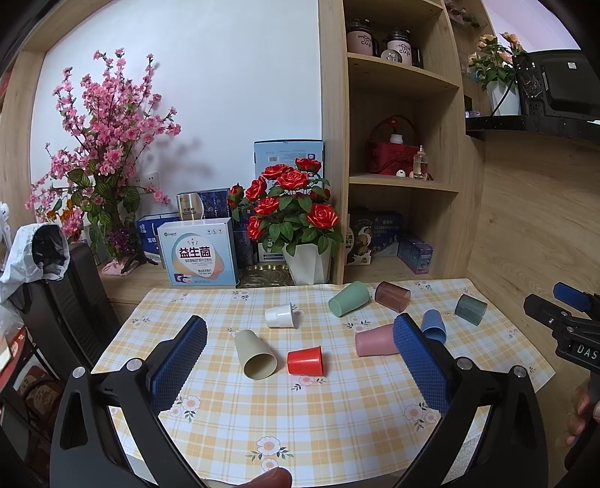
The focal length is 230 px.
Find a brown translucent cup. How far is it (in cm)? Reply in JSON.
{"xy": [394, 297], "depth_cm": 61.0}
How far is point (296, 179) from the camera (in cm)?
54.6
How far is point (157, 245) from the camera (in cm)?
95.4
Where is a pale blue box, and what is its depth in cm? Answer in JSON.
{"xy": [198, 251], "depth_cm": 76.0}
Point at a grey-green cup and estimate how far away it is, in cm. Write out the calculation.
Location: (355, 295)
Endpoints: (330, 310), (367, 288)
Span in pixels = √((367 - 330)² + (310 - 288)²) = 43 px
Physical span ≈ 12.0 cm
Distance from the camera = focal length × physical span / span in pixels = 230 × 12.0 / 43 = 64.2 cm
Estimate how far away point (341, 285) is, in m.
0.73
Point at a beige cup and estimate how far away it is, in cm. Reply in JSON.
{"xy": [263, 363], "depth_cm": 44.7}
